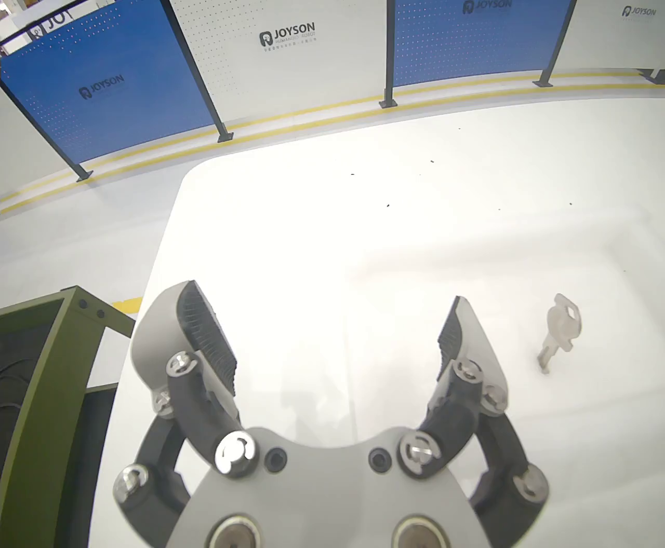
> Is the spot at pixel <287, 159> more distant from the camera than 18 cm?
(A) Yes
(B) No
A
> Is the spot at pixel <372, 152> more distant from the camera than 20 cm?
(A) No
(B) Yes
B
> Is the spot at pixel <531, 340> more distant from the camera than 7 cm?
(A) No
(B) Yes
B
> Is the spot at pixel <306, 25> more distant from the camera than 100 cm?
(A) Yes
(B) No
A
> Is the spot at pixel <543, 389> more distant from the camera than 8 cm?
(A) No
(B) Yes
B
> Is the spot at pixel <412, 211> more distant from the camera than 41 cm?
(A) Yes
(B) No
B
